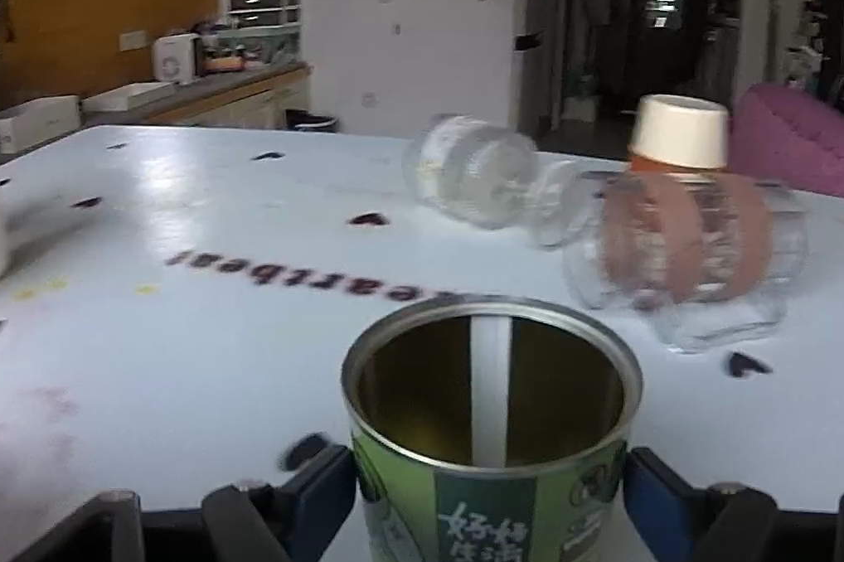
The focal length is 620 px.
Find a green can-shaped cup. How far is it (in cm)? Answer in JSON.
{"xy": [492, 410], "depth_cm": 16.4}
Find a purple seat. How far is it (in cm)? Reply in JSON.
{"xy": [792, 137], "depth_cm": 92.3}
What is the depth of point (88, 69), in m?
2.11
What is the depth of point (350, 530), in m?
0.20
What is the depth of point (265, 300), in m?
0.34
